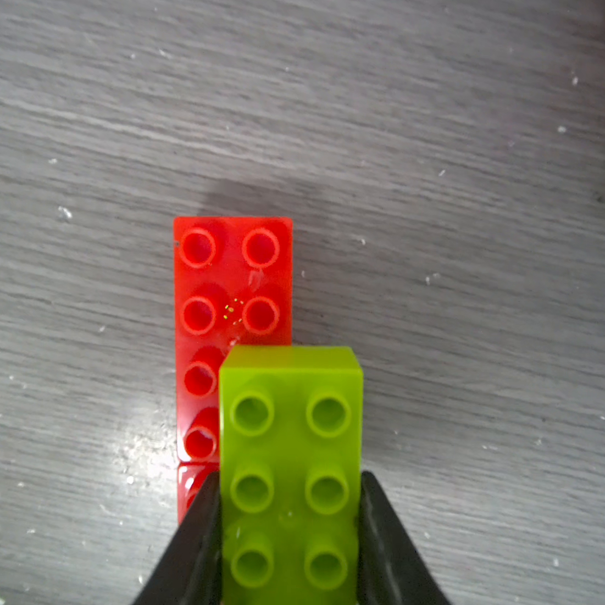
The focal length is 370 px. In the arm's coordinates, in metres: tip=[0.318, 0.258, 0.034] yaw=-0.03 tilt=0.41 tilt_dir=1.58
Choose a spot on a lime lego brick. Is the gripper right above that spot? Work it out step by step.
Lime lego brick: pixel (290, 449)
Going straight down, the gripper lands at: (296, 489)
Offset right in the image: about -0.001 m
Offset up in the image: about 0.018 m
Image right, in the arm's axes = (cos(yaw), sin(yaw)) = (cos(-0.03), sin(-0.03)) = (1.000, -0.030)
Image up, in the arm's axes = (-sin(yaw), cos(yaw)) = (0.030, 1.000)
Move = offset right * image right + offset up * image up = -0.001 * (1.000, -0.030) + 0.018 * (0.030, 1.000) = (0.000, 0.018) m
Goal = tip + move = (0.318, 0.258) + (0.000, 0.018) = (0.318, 0.276) m
Length of the move = sqrt(0.000^2 + 0.018^2) = 0.018 m
Lined up (within 0.02 m)? 0.018 < 0.02, so yes
